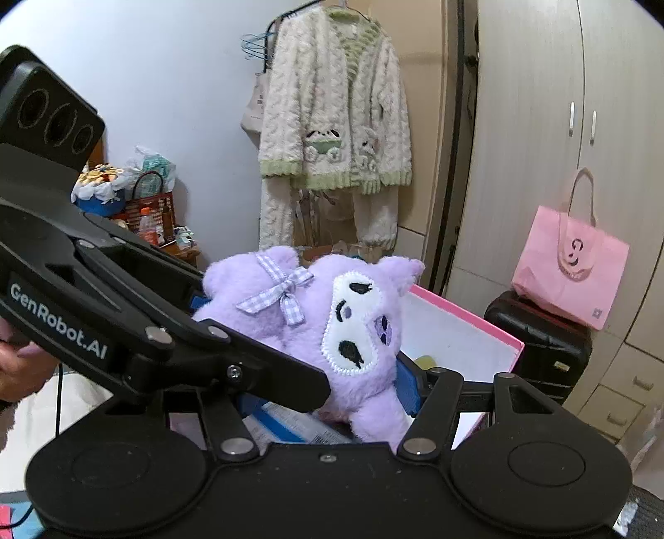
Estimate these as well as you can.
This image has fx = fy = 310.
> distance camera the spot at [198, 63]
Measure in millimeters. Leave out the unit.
1002
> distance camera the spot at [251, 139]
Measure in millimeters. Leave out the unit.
1348
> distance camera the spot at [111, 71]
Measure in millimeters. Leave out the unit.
785
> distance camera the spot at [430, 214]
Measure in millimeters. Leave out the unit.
1139
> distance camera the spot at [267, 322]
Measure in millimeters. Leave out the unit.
124
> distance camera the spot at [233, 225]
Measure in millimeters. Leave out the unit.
1495
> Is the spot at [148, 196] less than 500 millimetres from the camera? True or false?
False
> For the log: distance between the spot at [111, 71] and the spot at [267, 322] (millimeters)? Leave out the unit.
1399
